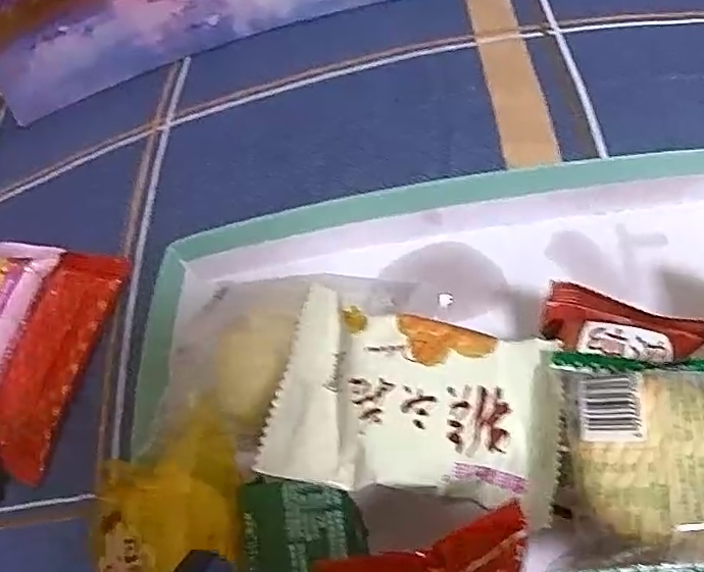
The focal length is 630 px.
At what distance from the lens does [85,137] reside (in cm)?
40.2

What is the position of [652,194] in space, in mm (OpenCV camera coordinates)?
(123, -42, 239)

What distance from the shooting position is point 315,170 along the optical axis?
0.311 metres

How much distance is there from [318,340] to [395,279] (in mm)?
68

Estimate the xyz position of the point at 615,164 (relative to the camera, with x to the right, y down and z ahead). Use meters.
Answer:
(0.102, -0.051, 0.231)

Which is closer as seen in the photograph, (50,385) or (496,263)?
(496,263)

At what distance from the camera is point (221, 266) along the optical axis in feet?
0.911

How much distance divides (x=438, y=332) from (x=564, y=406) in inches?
1.78

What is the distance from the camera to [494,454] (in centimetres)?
17.0

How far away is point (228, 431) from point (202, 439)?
0.011 metres

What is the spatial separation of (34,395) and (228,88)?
0.210 meters

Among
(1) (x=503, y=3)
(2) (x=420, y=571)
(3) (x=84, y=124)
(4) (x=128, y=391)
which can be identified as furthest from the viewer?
(3) (x=84, y=124)

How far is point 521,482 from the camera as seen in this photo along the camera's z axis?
16.8 centimetres

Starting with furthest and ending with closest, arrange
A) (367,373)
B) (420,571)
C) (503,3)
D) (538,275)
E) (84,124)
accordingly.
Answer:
(84,124), (503,3), (538,275), (367,373), (420,571)

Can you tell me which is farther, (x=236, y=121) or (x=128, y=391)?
(x=236, y=121)

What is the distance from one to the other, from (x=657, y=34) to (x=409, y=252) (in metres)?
0.199

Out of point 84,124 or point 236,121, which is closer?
point 236,121

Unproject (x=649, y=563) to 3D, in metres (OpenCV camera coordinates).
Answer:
(0.077, 0.073, 0.140)

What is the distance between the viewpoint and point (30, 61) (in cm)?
40.6

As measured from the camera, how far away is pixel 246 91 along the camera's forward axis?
0.367 meters

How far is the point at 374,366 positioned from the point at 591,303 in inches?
3.08

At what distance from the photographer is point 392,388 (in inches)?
7.20

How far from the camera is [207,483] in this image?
0.594 feet
